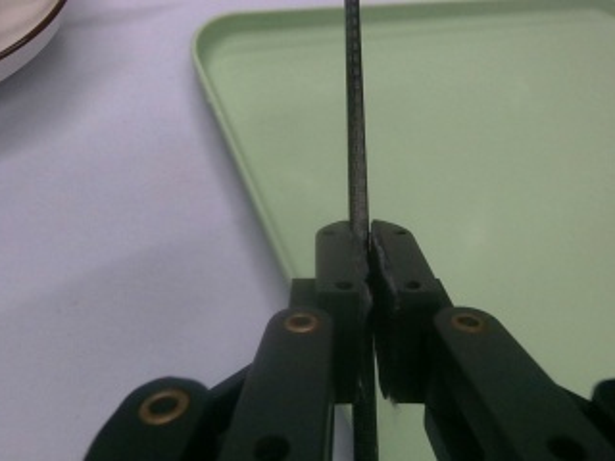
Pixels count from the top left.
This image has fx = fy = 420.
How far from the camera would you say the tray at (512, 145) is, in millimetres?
Looks like 239 millimetres.

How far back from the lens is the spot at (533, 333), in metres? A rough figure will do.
Maybe 0.18 metres.

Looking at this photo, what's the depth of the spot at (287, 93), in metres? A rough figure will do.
Somewhere near 0.22 metres.

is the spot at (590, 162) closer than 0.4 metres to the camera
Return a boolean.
true

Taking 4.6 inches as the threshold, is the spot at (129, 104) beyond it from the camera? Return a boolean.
true

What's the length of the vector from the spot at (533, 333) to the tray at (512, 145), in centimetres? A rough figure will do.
It's about 11 centimetres.

